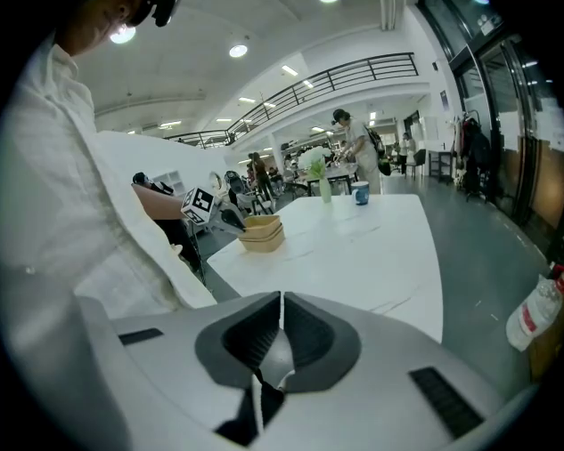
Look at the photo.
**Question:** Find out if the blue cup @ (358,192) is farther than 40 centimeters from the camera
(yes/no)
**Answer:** Yes

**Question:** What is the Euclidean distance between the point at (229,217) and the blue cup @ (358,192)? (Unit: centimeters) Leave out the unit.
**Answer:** 50.2

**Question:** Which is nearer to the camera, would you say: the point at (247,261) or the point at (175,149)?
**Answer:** point at (247,261)

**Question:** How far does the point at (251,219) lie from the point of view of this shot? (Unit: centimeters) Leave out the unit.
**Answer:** 51.3

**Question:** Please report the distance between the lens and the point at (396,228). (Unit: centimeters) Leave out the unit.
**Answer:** 33.2

